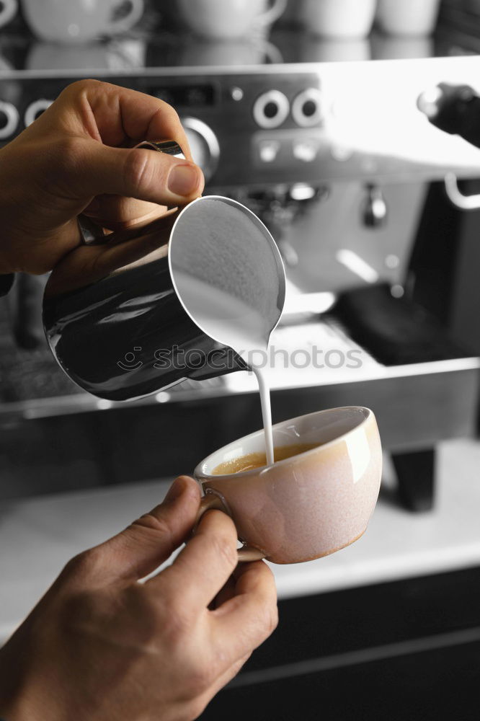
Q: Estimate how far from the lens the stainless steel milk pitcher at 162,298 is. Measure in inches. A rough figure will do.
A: 22 inches
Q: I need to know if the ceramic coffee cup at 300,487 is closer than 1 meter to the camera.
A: Yes
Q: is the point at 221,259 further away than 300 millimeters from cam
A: Yes
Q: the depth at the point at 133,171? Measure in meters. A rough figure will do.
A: 0.56 meters
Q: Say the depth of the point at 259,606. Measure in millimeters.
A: 578 millimeters
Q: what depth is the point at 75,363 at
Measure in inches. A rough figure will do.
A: 24 inches
